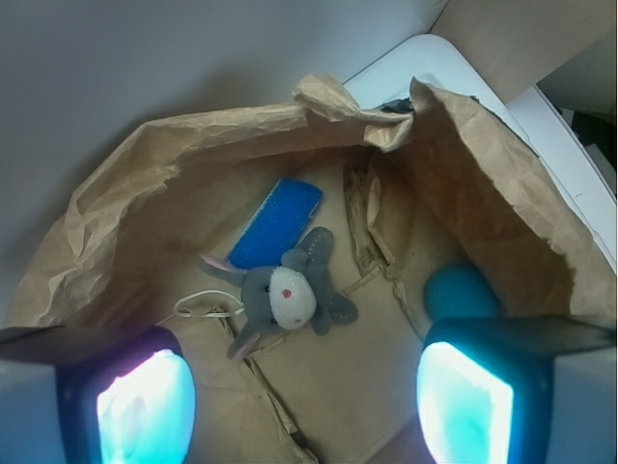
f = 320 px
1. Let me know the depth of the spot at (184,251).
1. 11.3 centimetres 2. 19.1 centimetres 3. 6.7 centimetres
2.
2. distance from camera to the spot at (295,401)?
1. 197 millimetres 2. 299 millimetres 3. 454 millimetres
1.
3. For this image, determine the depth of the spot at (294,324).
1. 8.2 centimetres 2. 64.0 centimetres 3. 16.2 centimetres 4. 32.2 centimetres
3.
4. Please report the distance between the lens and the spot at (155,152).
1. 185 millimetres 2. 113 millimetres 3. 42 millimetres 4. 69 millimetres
2.
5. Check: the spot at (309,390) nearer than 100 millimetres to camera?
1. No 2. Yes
1.
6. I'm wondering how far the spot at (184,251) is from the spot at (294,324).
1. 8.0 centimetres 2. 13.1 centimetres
1.
